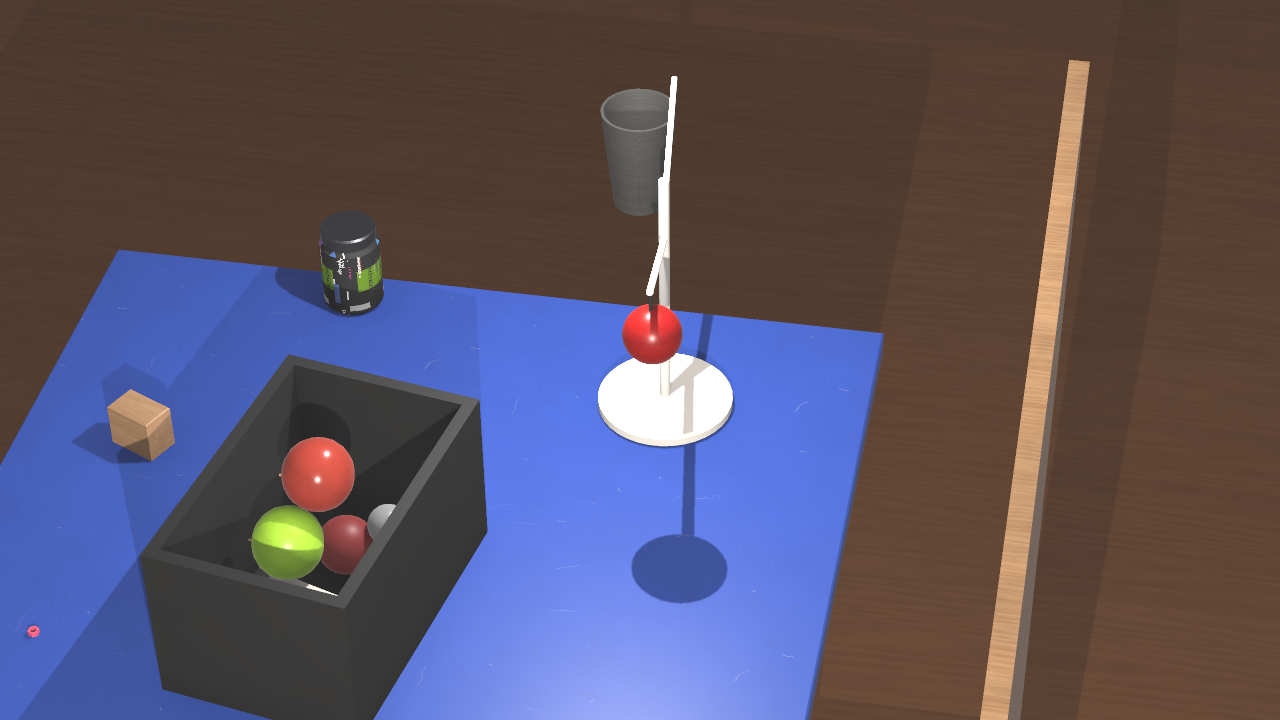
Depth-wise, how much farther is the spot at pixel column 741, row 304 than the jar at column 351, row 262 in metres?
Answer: It's 1.55 m farther away.
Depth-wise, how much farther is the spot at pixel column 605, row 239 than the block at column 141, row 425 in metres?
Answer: It's 1.85 m farther away.
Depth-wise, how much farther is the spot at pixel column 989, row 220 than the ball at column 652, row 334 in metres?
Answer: It's 2.10 m farther away.
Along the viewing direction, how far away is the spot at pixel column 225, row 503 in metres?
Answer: It's roughly 2.65 m from the lens.
